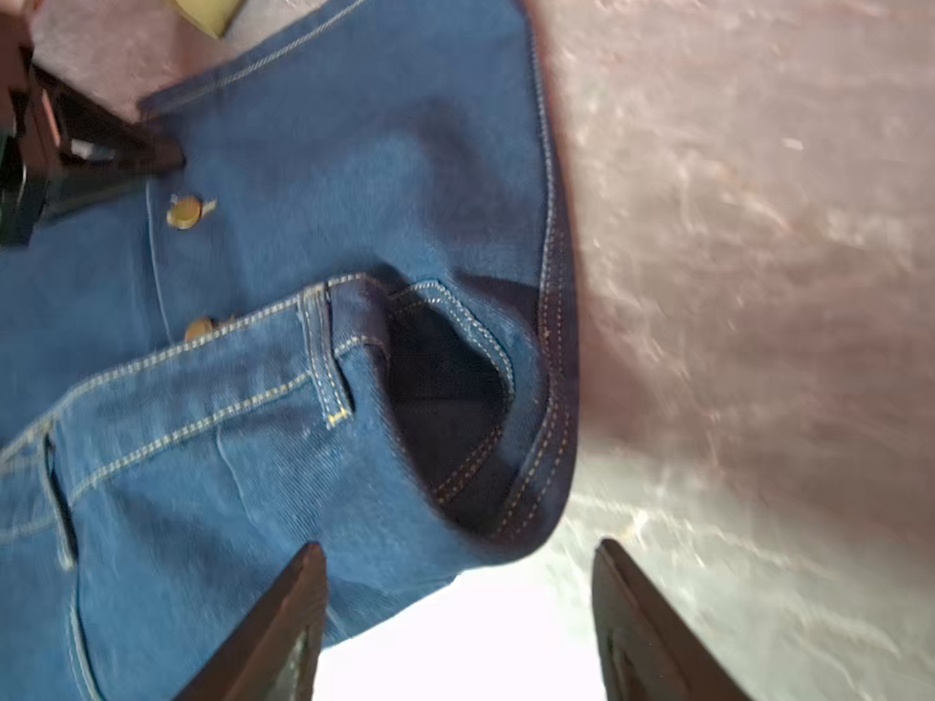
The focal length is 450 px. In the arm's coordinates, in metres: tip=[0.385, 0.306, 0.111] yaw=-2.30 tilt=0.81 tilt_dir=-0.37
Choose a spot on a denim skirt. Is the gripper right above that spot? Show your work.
Denim skirt: at (250, 353)
Going straight down, the gripper lands at: (520, 527)
Gap right in the picture ≈ -0.106 m
Gap up in the picture ≈ 0.059 m
Picture right, in the arm's axes = (cos(yaw), sin(yaw)) = (cos(-2.30), sin(-2.30)) = (-0.666, -0.746)
Picture up, in the arm's axes = (-sin(yaw), cos(yaw)) = (0.746, -0.666)
Move = gap right × picture right + gap up × picture up = -0.106 × (-0.666, -0.746) + 0.059 × (0.746, -0.666) = (0.115, 0.040) m
New position = tip + move = (0.385, 0.306) + (0.115, 0.040) = (0.500, 0.346) m
Distance to move = √(0.115² + 0.040²) = 0.122 m
Lined up (within 0.02 m)? 0.122 ≥ 0.02, so no
